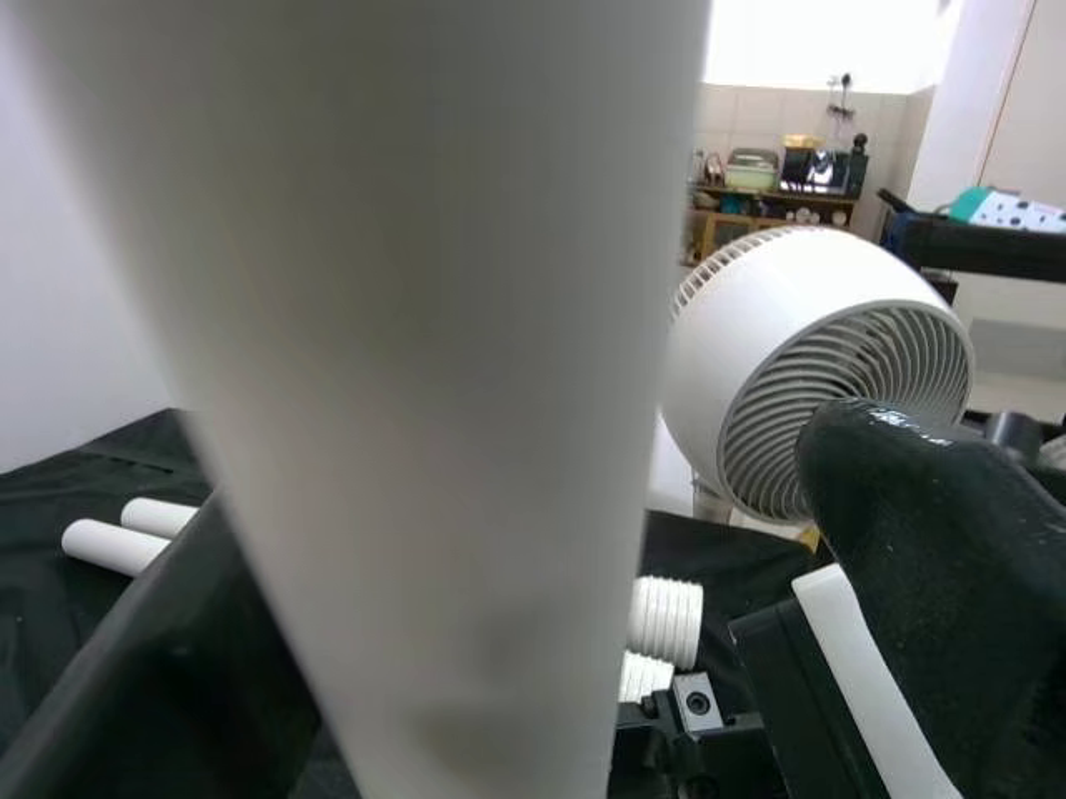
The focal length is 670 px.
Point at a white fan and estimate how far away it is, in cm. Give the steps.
Position in the image: (801, 317)
Edge pixels: (676, 440), (921, 280)
Apparent size = sqrt((921 - 676)^2 + (440 - 280)^2) = 293 px
Physical size: about 23.9 cm
Distance = focal length * physical size / apparent size = 670 * 23.9 / 293 = 54.7 cm
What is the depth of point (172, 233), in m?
0.050
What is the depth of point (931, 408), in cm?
57.3
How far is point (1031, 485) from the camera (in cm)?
6.6
